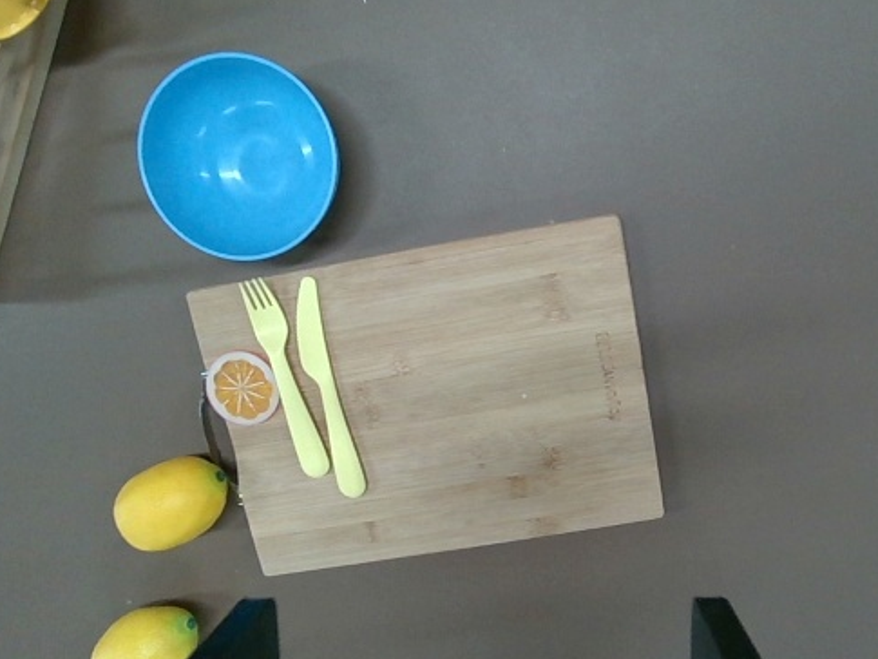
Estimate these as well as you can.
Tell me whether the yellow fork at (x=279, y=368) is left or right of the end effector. left
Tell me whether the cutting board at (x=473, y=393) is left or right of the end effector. left
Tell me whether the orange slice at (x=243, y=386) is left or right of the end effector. left
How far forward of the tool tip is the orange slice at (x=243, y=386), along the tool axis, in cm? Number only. 37.1
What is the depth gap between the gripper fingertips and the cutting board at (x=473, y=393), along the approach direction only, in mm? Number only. 370
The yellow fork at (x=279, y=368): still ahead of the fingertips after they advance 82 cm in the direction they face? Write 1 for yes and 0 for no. 0
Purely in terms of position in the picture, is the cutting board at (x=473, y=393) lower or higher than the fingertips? higher
